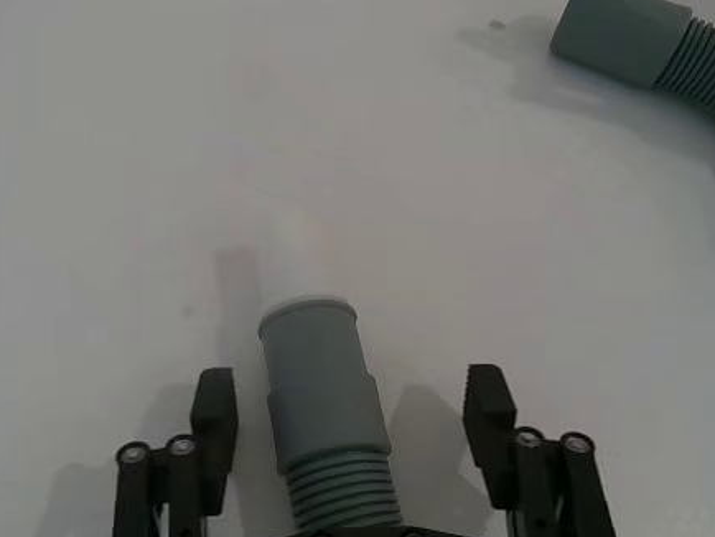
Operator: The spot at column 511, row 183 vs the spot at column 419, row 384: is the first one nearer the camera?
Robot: No.
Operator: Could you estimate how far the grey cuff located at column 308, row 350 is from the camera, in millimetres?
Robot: 154 mm.
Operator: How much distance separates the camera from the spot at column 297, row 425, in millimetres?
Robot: 148 mm.
